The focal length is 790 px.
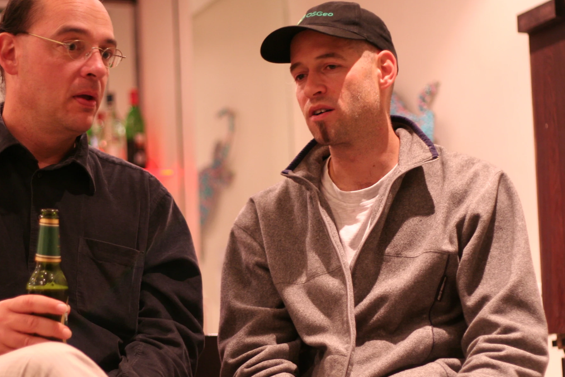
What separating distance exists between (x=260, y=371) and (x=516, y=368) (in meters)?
0.56

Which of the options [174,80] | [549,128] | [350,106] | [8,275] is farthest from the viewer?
[174,80]

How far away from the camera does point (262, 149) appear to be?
4.52m

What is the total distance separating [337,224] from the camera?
195 cm

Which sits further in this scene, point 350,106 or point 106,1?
point 106,1

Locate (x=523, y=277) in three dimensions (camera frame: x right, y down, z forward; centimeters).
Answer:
(52, 19, 172)

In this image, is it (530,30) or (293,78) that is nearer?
(293,78)

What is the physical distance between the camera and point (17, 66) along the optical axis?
1.83 meters

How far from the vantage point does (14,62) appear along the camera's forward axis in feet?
6.03

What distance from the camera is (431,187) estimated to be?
189cm

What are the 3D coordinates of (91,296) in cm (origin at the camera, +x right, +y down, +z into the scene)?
(-42, 24, 173)

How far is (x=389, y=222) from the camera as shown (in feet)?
6.19

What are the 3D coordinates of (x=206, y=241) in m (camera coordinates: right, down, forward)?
(-0.42, 0.29, 4.37)

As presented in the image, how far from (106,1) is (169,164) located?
1074 millimetres

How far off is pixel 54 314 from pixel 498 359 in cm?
91

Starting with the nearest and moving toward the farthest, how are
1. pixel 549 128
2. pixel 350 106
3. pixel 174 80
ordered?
pixel 350 106
pixel 549 128
pixel 174 80

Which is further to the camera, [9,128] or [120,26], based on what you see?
[120,26]

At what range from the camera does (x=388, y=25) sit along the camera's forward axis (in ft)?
12.3

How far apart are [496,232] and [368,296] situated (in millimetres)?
319

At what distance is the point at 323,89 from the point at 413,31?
5.71ft

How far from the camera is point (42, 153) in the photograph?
1.85 m

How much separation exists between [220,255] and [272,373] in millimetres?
2609

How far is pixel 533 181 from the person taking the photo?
112 inches
